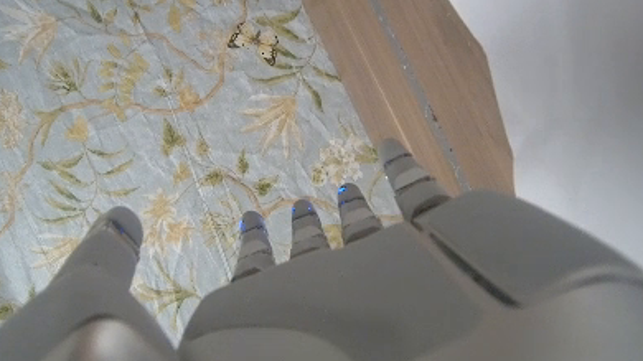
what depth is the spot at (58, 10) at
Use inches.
21.7 in
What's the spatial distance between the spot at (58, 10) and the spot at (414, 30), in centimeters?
59.0 cm
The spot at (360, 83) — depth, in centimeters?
49.1 cm
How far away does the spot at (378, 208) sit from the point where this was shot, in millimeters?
607 mm
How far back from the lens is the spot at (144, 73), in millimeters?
568 mm
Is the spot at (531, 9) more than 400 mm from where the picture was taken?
no
